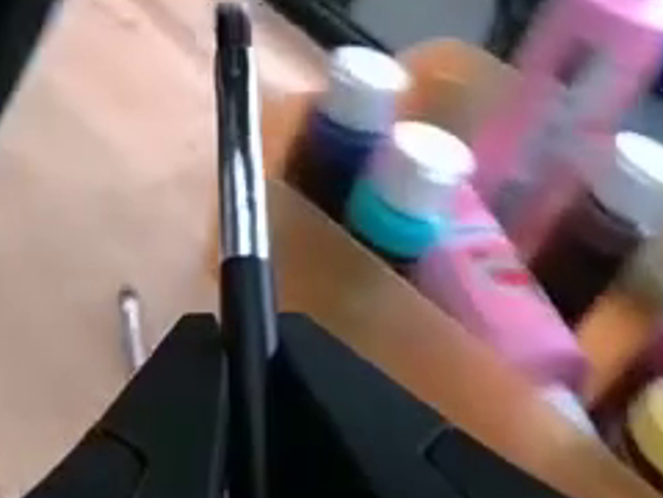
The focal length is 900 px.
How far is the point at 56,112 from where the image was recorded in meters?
0.417

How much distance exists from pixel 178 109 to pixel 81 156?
7.0 centimetres

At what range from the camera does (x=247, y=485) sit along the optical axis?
0.089 m

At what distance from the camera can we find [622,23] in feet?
1.204

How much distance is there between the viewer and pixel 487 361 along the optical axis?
301 millimetres

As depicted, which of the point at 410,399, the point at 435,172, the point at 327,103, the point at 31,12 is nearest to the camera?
the point at 410,399

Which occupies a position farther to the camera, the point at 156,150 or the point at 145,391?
the point at 156,150

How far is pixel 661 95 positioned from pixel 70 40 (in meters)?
2.641

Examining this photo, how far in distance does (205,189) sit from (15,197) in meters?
0.091

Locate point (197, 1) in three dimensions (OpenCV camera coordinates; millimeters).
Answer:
(-83, -154, 544)

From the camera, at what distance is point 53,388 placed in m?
0.305

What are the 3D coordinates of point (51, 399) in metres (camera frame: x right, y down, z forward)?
(-0.097, 0.052, 0.301)

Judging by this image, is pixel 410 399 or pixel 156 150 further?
pixel 156 150

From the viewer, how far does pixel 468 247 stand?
0.369 meters

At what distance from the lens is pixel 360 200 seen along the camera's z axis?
1.067ft

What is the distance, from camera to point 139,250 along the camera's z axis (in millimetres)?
369

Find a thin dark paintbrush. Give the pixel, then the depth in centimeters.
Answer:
(236, 192), 11.1 centimeters

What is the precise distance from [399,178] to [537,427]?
90mm
